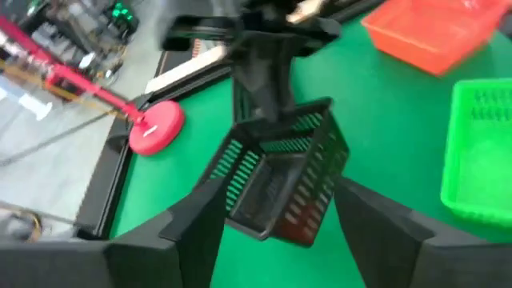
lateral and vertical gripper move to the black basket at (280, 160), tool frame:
right: 1.4 centimeters, then down: 5.7 centimeters
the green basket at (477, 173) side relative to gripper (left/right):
right
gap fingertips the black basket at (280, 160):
17.8 centimeters
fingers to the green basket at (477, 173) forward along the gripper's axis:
16.1 centimeters
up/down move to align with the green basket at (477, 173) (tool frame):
down: 6.9 centimeters
